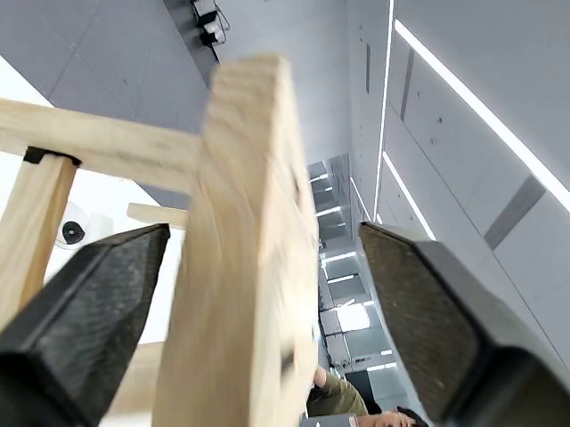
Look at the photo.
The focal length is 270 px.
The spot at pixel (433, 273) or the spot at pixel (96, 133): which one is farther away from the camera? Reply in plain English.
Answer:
The spot at pixel (96, 133) is farther.
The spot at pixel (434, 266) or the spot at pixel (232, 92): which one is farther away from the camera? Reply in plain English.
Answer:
The spot at pixel (232, 92) is farther.
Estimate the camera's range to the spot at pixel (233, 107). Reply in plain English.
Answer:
It's 89 mm away.
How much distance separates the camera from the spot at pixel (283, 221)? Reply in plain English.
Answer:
Close to 84 mm.
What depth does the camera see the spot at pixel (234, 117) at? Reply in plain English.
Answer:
That's 86 mm.
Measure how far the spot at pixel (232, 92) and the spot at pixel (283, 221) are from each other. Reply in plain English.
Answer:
About 49 mm.
